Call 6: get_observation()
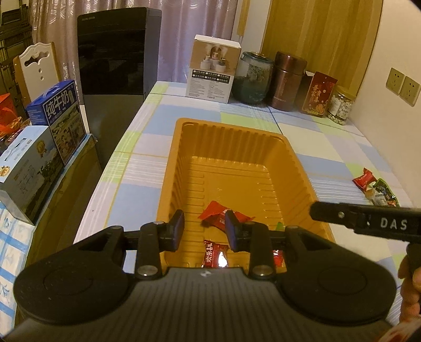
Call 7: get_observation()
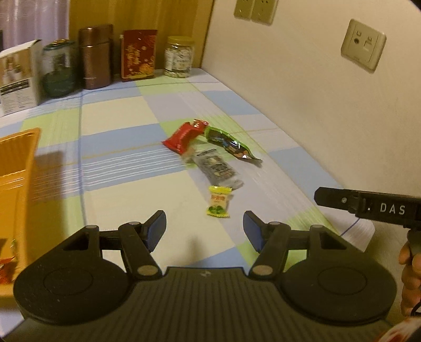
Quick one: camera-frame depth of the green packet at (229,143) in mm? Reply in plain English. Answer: I'd say 360 millimetres.
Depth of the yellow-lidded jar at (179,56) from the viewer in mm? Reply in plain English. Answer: The camera is 568 millimetres from the yellow-lidded jar at (179,56).
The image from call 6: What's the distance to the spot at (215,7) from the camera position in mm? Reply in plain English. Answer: Roughly 1060 millimetres.
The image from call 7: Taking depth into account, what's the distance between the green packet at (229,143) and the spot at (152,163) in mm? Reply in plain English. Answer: It comes to 142 millimetres.
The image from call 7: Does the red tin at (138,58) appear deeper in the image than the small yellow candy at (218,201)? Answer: Yes
